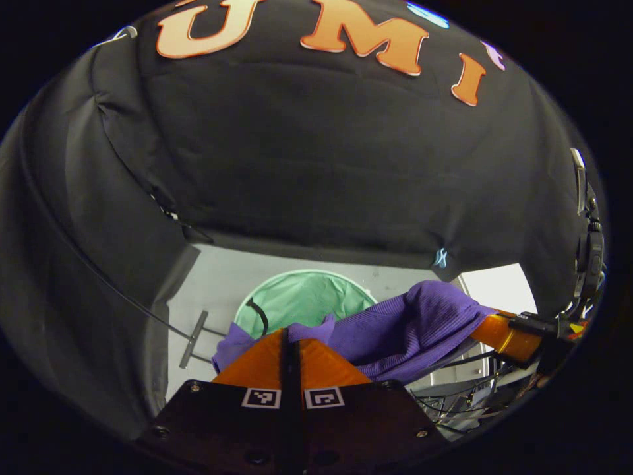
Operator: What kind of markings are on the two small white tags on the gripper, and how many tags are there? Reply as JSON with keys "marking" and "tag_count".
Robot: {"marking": "black and white square fiducial pattern", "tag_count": 2}
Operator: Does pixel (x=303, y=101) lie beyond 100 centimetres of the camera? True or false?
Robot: false
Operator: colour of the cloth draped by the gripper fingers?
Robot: Purple
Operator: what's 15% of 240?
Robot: 15% of 240 is 36.
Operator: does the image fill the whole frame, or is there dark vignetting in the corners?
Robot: No, the corners are black because of the wide fisheye-style view.
